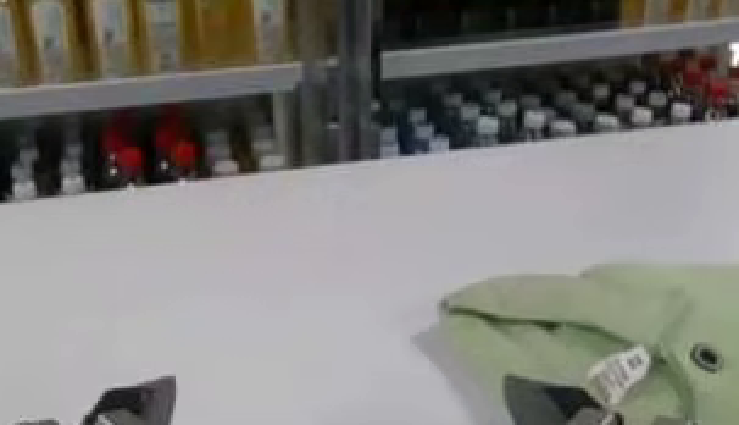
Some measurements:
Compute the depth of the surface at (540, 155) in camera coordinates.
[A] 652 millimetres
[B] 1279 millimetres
A

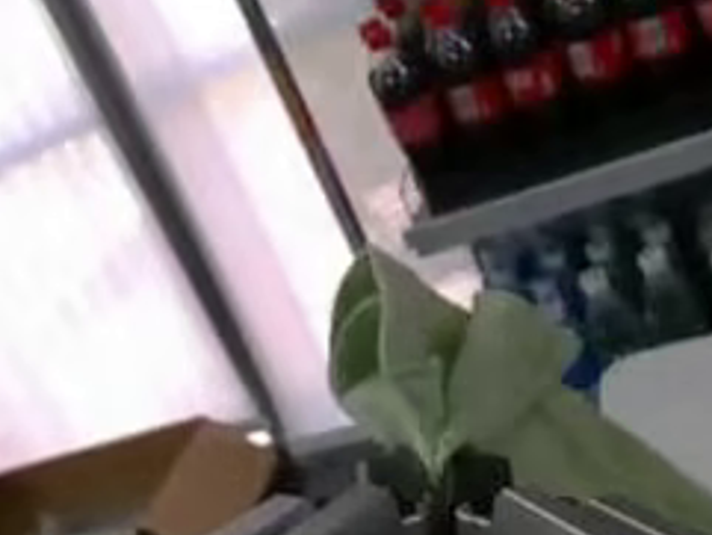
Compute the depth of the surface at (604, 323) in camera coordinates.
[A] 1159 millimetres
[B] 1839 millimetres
A

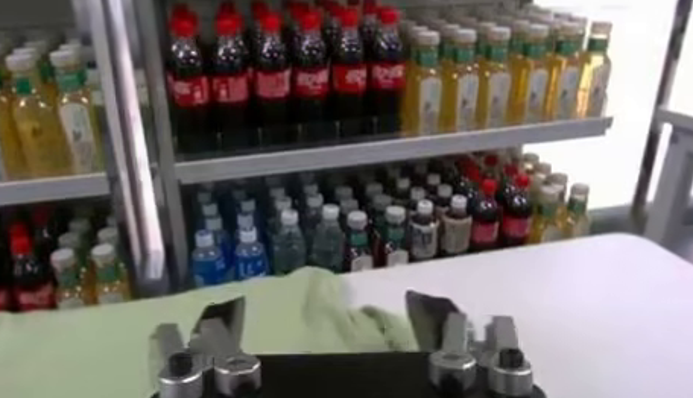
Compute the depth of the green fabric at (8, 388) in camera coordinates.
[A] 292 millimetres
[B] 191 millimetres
A

